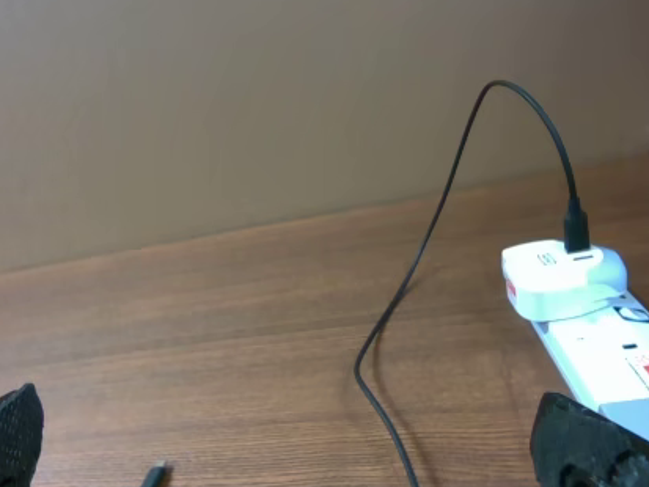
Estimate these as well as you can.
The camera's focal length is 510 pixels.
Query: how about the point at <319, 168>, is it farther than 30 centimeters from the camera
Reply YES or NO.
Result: YES.
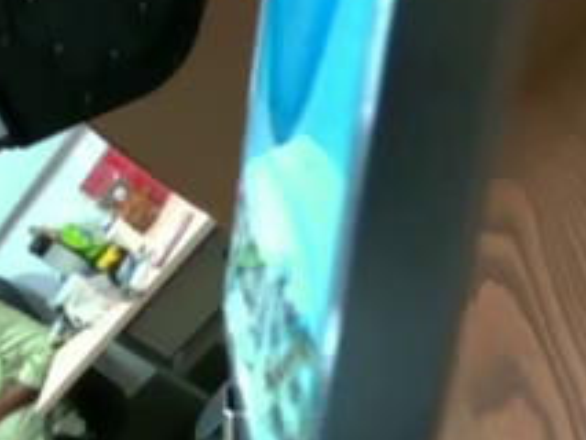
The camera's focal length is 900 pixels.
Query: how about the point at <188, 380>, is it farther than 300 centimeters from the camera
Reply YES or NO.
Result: NO.
